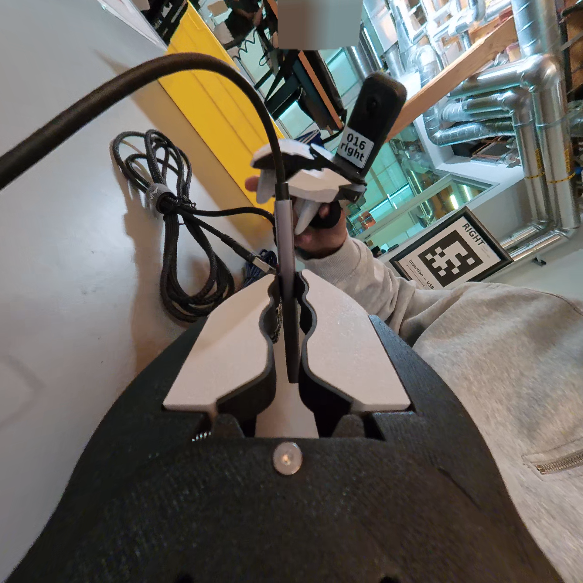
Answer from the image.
Between the thin grey hub @ (285, 240) and the framed marker board @ (451, 252), how far is it? Report lengths in inches.
Estimated: 38.6 in.

Need depth of the framed marker board @ (451, 252) from the camera. Report lengths in inches.
The framed marker board @ (451, 252) sits about 35.1 in away.

please estimate depth for point (358, 396)
Report lengths in inches.
About 2.6 in from the camera.

dist the white table @ (63, 284) to the yellow bin @ (214, 104)? Report lengths in inches.
Straight line: 15.0 in.

Need depth of the yellow bin @ (214, 104) from the camera. Report lengths in inches.
I'd estimate 14.5 in.

hey which is further back, the thin grey hub @ (285, 240) or point (545, 112)
My answer is point (545, 112).

